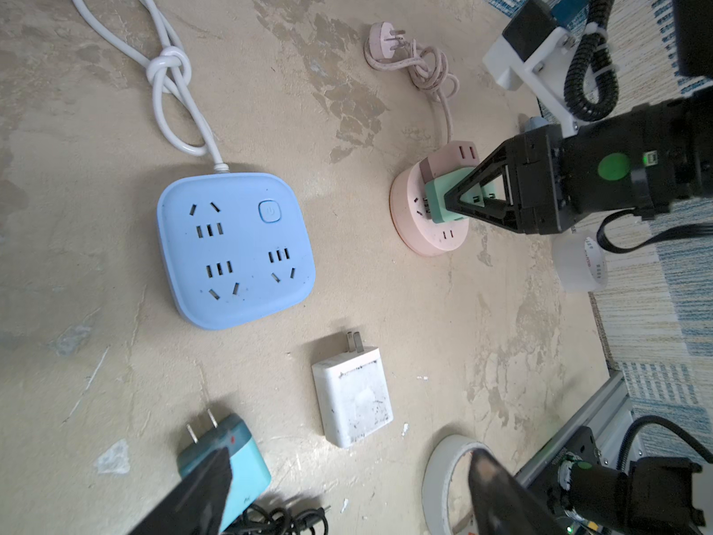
The depth of the spot at x=511, y=163 is 21.0cm.
Seen from the camera, the spot at x=677, y=255 lies at a depth of 52.9cm.
Measured in 3D, the distance from the spot at x=656, y=442 to the spot at x=207, y=403 is 79.7cm.
Looking through the camera, the spot at x=506, y=496 is about 7.6cm away.
Seen from the camera, the spot at x=338, y=494 lies at a depth of 24.6cm.
Between the spot at x=506, y=496 and the spot at x=268, y=345, the distance is 19.0cm.
From where the picture was taken, the spot at x=268, y=345 is about 23.4cm away.
Comparing how far the spot at x=207, y=403 and the spot at x=656, y=442 are from the camera, the farther is the spot at x=656, y=442.
